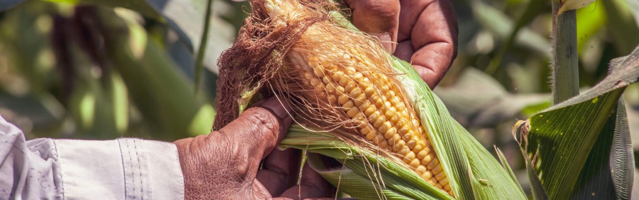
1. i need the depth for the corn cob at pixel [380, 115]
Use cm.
49.3
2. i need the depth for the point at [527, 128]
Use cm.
48.1
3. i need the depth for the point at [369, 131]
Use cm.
49.5
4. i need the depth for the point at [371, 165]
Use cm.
49.5
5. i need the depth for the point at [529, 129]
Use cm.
48.1
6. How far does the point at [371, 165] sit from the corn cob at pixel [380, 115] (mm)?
32
